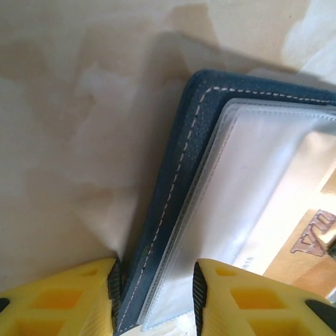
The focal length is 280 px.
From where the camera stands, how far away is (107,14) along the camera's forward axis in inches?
2.00

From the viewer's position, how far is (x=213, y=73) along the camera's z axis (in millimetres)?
65

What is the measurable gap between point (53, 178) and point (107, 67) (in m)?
0.03

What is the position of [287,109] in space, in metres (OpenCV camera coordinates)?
(0.033, -0.016, 0.077)

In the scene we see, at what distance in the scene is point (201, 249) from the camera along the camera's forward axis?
0.09 metres

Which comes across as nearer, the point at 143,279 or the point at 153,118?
the point at 153,118

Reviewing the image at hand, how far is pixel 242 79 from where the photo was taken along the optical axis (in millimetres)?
68

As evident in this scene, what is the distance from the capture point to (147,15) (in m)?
0.05

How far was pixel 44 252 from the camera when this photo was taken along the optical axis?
0.242 feet

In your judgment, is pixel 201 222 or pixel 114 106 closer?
pixel 114 106

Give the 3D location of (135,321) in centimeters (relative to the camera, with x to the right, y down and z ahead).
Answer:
(-1.3, 6.0, 10.5)

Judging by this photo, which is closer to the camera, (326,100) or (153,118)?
(153,118)

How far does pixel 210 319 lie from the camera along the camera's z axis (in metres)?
0.07

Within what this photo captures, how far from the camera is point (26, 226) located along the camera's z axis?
2.62 inches

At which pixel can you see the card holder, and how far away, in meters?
(163, 211), 0.077 meters

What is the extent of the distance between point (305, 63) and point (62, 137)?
7.2cm

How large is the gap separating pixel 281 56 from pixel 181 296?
0.09m

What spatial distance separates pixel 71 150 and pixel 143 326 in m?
0.08
